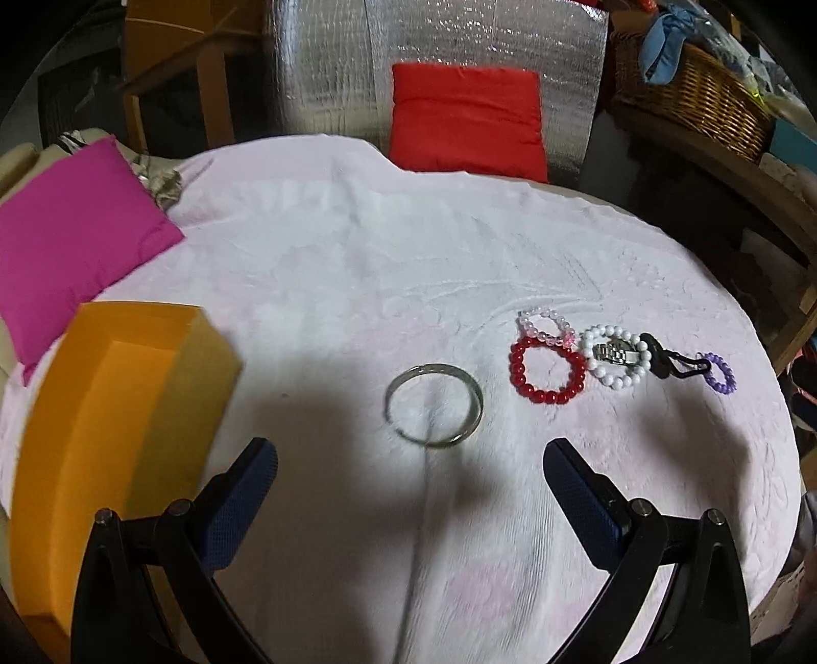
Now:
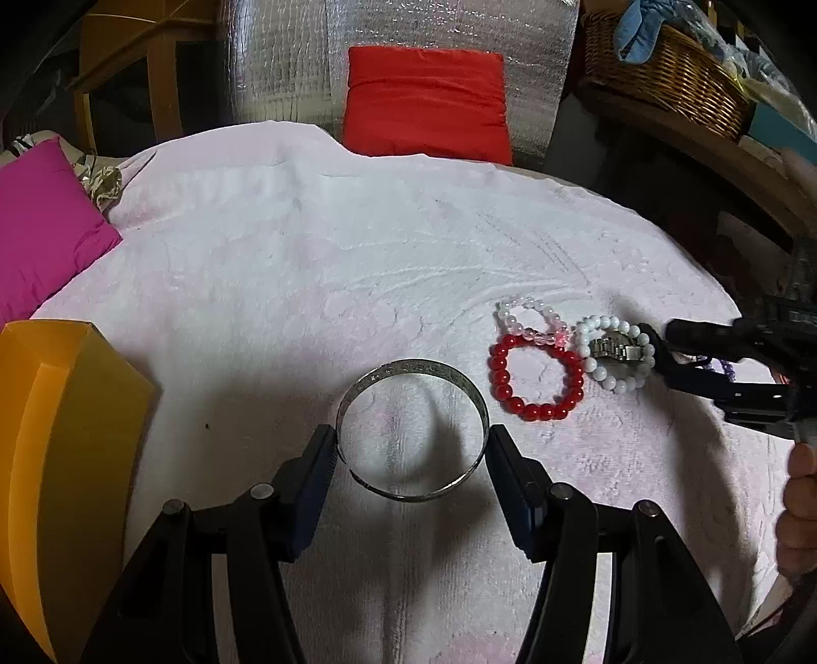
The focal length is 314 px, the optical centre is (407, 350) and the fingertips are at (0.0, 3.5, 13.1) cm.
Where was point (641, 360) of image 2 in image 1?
[638, 363]
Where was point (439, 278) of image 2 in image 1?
[475, 289]
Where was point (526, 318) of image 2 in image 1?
[542, 324]
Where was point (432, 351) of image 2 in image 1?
[466, 346]
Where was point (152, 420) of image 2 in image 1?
[235, 388]
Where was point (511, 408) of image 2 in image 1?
[524, 392]
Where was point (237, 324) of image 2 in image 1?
[310, 317]
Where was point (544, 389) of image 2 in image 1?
[552, 380]
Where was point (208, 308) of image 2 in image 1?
[283, 304]
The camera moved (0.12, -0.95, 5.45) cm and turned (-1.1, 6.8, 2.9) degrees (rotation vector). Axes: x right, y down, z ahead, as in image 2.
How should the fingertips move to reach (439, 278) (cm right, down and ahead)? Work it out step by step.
Match in image 1: (475, 289)
Lens distortion: small
Without the rotation = (475, 289) rotated by (1.1, -6.8, -2.9) degrees = (434, 281)
Disparity in x = 434 - 439 = -5 px, too small to triangulate
Depth ≈ 22.6 cm
Right of the camera ≈ 2.4 cm
Down from the camera ≈ -5.3 cm
From the fingertips = (right, down, depth) - fingertips = (2.4, -5.3, 22.6) - (0.0, 3.5, 13.1) = (2.4, -8.8, 9.5) cm
Would the fingertips close on that exact spot? no
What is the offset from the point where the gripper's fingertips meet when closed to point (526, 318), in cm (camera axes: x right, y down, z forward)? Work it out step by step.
Match in image 1: (542, 324)
Lens distortion: too large to triangulate
Depth ≈ 20.3 cm
Right of the camera ≈ 8.1 cm
Down from the camera ≈ -2.2 cm
From the fingertips = (right, down, depth) - fingertips = (8.1, -2.2, 20.3) - (0.0, 3.5, 13.1) = (8.1, -5.7, 7.2) cm
Would the fingertips close on that exact spot? no
